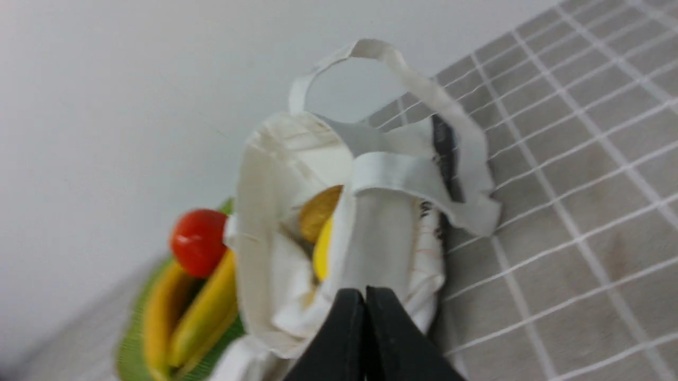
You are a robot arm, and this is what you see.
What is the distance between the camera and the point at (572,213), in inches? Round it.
12 in.
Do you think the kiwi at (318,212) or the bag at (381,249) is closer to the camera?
The bag.
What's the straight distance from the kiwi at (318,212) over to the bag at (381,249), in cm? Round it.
13 cm.
